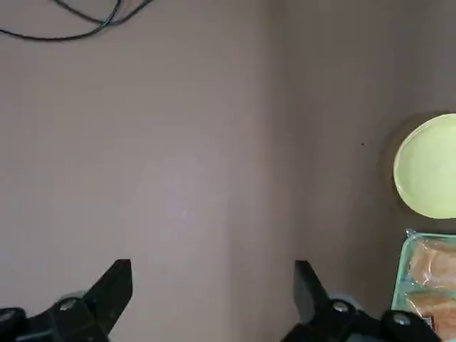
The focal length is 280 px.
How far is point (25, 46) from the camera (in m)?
0.49
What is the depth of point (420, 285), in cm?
53.4
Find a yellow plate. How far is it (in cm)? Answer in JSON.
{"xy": [425, 160], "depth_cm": 49.0}
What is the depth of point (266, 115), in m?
0.49
